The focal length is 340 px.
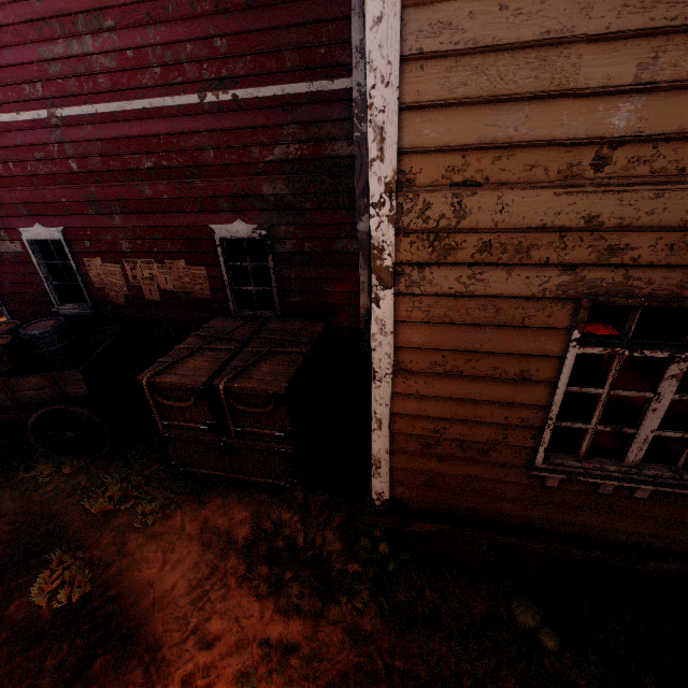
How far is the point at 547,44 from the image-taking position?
1.67 meters

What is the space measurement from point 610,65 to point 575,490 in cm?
294

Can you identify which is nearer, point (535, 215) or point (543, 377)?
point (535, 215)

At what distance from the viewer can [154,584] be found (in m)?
3.96

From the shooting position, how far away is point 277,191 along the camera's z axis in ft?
16.7

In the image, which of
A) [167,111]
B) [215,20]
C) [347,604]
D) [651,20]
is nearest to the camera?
[651,20]

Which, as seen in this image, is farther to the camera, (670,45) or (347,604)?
(347,604)

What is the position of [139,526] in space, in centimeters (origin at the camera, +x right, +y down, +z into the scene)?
(-272, 242, 456)

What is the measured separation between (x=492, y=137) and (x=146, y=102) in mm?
5240

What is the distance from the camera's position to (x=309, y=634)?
3465 millimetres

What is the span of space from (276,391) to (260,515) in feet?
5.04

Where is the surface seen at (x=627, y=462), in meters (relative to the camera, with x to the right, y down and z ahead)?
(2.24, 0.94, 2.72)

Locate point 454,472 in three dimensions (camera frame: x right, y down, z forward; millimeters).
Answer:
(990, 1154, 3090)

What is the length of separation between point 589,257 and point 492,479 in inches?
78.0

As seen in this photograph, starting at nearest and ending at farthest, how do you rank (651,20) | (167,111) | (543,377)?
1. (651,20)
2. (543,377)
3. (167,111)

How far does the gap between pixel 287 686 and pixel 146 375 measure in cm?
367

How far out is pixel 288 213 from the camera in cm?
523

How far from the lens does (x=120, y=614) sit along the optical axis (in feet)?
12.2

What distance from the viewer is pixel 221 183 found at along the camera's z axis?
17.1ft

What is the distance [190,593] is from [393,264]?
4197 millimetres

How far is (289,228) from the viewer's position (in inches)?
210

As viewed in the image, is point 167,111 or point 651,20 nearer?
point 651,20

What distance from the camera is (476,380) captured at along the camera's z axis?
2.62 m
